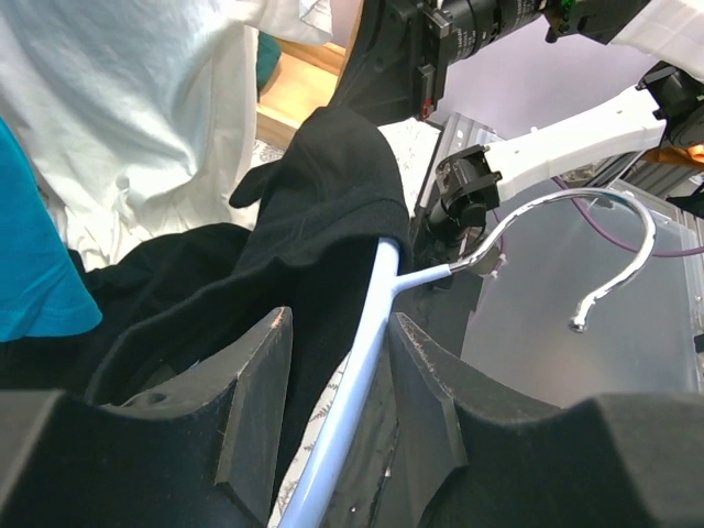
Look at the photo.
(1) The spot at <564, 332> — depth?
Solution: I'd estimate 644 mm.
(2) In this picture, how far from the camera is the spot at <83, 26>?
Solution: 423 mm.
(3) Pick the farther one: the t-shirt at <319, 187> or the spot at <266, 486>.
Solution: The t-shirt at <319, 187> is further.
(4) what is distance of the spot at <693, 320> to the camera
Solution: Looks like 723 mm.
(5) Find the real distance, not the image one, between the spot at <692, 191> and the t-shirt at <319, 187>.
Solution: Looks like 2169 mm.
(6) I'd like the distance from the camera to the spot at <429, 473>.
Solution: Somewhere near 79 mm.
(7) checking depth order, the spot at <692, 191> or the spot at <598, 98> nearer the camera?
Solution: It's the spot at <598, 98>.
